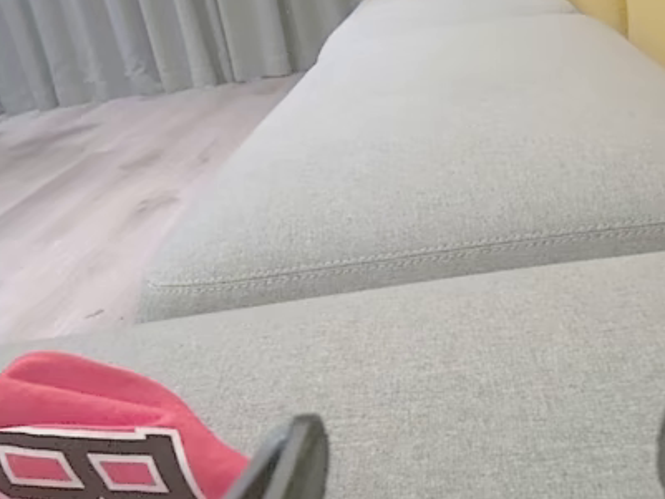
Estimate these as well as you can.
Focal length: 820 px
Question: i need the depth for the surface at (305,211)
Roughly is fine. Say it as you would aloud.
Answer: Sixty-nine centimetres

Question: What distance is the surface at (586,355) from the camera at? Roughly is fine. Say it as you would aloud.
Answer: Thirty-three centimetres

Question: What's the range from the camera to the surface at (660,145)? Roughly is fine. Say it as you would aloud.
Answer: Sixty-seven centimetres

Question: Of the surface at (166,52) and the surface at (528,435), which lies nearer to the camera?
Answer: The surface at (528,435)

